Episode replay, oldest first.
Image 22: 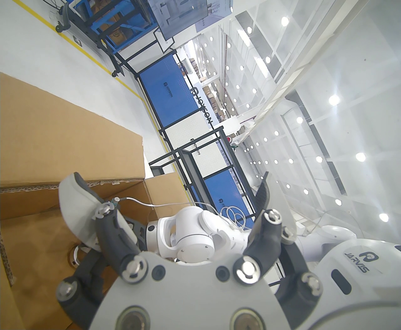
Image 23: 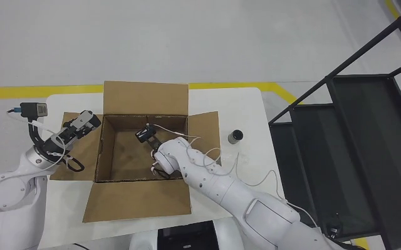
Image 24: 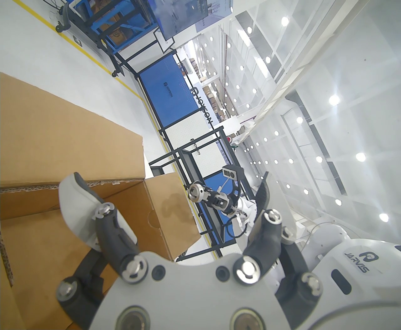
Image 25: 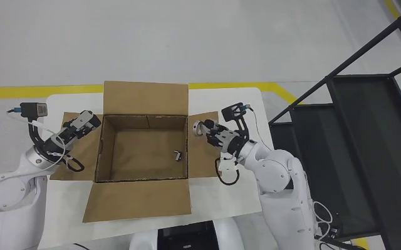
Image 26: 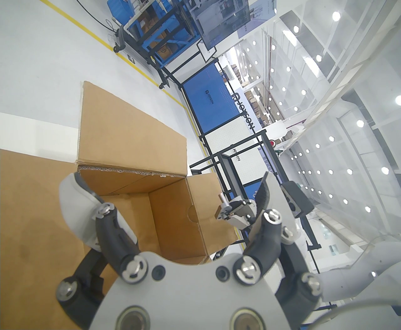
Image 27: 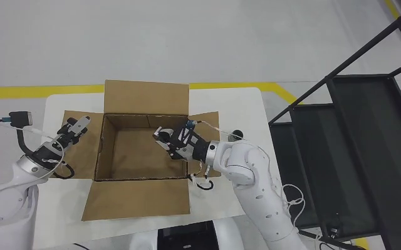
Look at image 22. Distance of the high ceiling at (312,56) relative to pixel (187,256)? Close to 17.5 ft.
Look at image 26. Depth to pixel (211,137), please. Roughly 11.2 ft.
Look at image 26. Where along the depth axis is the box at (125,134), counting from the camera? About 0.8 ft.
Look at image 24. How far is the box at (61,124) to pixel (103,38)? Roughly 9.8 ft.
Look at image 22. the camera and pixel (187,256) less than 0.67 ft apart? no
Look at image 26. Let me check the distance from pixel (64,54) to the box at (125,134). 5.2 ft or so.
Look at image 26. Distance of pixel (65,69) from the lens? Looks like 3.7 ft.
